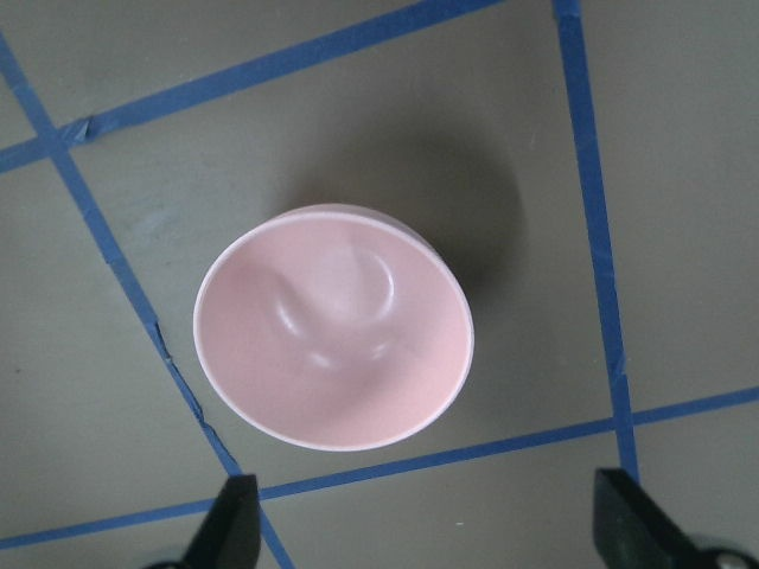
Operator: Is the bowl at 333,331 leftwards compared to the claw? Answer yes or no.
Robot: yes
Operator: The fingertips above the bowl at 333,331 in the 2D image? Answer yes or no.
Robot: no
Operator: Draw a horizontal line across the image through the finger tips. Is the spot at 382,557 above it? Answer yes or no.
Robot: no
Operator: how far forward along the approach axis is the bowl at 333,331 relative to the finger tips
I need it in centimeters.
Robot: 13
